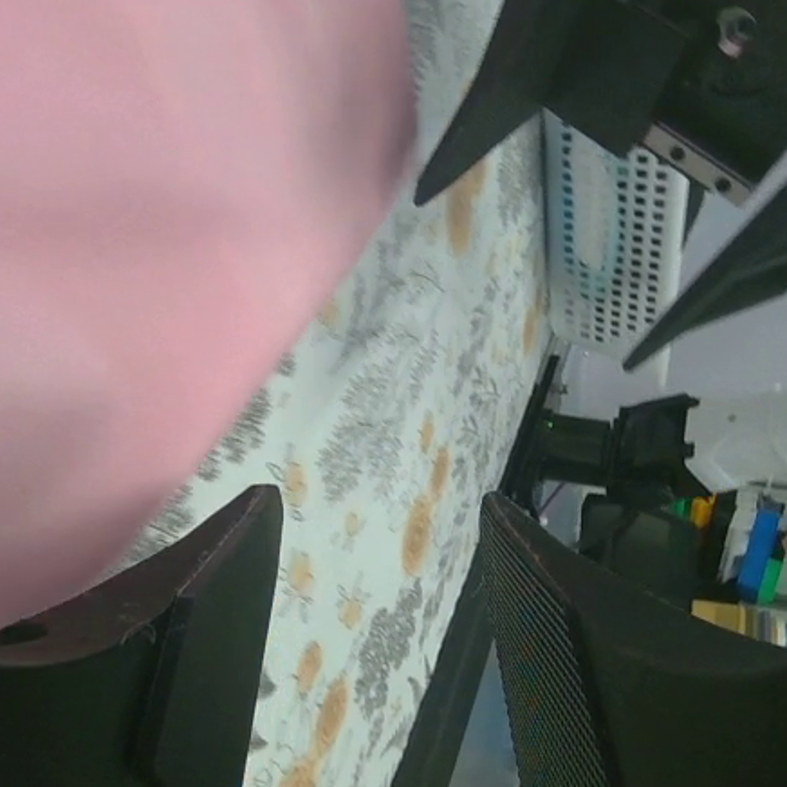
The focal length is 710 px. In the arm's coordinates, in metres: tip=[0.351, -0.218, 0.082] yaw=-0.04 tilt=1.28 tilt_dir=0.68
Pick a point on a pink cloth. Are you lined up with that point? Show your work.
Pink cloth: pixel (100, 188)
Where the gripper would land if it went straight down: (146, 471)
Error right in the image: about -0.012 m
Error up in the image: about 0.065 m
Image right, in the arm's axes = (cos(yaw), sin(yaw)) = (cos(-0.04), sin(-0.04)) = (0.999, -0.040)
Image up, in the arm's axes = (-sin(yaw), cos(yaw)) = (0.040, 0.999)
Move = error right * image right + error up * image up = -0.012 * (0.999, -0.040) + 0.065 * (0.040, 0.999) = (-0.009, 0.065) m
Goal = tip + move = (0.351, -0.218) + (-0.009, 0.065) = (0.342, -0.153) m
Length of the move = sqrt((-0.009)^2 + 0.065^2) = 0.066 m
Lined up (within 0.02 m)? 0.066 >= 0.02, so no
